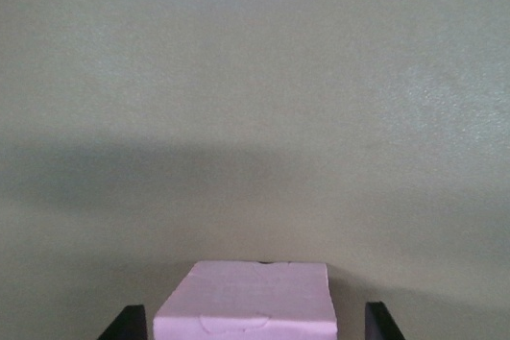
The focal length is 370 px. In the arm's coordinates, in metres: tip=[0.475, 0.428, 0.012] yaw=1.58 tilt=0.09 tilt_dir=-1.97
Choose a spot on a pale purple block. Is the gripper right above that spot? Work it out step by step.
Pale purple block: at (249, 320)
Spot straight below the gripper: (257, 307)
Error right in the picture: about 0.003 m
Error up in the picture: about 0.015 m (measured parallel to the ground, though from here the point appears below the landing spot)
Picture right, in the arm's axes = (cos(yaw), sin(yaw)) = (cos(1.58), sin(1.58)) = (-0.009, 1.000)
Picture up, in the arm's axes = (-sin(yaw), cos(yaw)) = (-1.000, -0.009)
Move = error right * picture right + error up * picture up = 0.003 * (-0.009, 1.000) + 0.015 * (-1.000, -0.009) = (-0.015, 0.003) m
Goal = tip + move = (0.475, 0.428) + (-0.015, 0.003) = (0.460, 0.431) m
Length of the move = sqrt((-0.015)^2 + 0.003^2) = 0.015 m
Lined up (within 0.02 m)? 0.015 < 0.02, so yes
